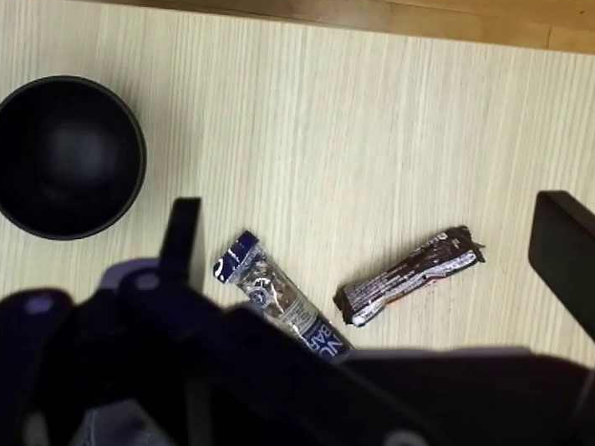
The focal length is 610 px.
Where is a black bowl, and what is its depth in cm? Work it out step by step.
Position in the image: (64, 150)
Opposite edges: (63, 76), (63, 239)
Size in the image = 239 - 76 = 163 px
True size: about 12.2 cm
Distance = focal length * true size / size in the image = 610 * 12.2 / 163 = 45.7 cm
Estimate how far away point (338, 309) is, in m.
0.521
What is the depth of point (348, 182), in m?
0.519
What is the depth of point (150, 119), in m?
0.515
